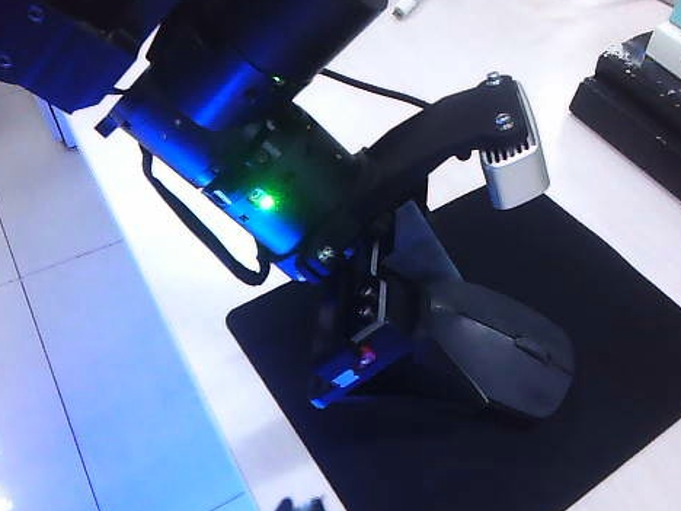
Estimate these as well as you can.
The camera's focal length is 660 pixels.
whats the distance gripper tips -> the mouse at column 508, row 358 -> The fingertips are 242 mm from the mouse at column 508, row 358.
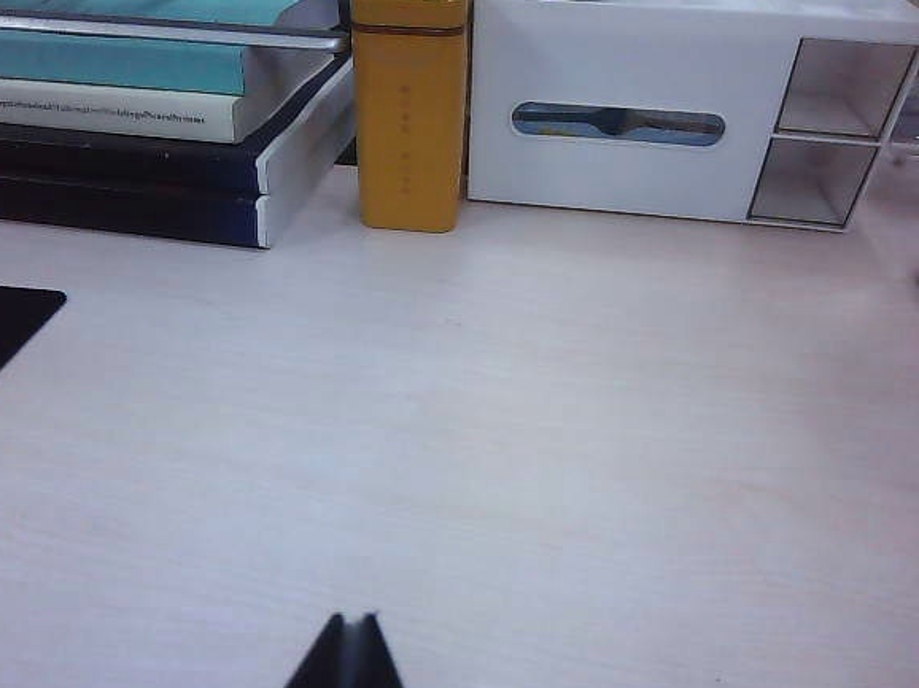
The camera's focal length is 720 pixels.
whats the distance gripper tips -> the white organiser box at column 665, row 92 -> The fingertips are 386 mm from the white organiser box at column 665, row 92.
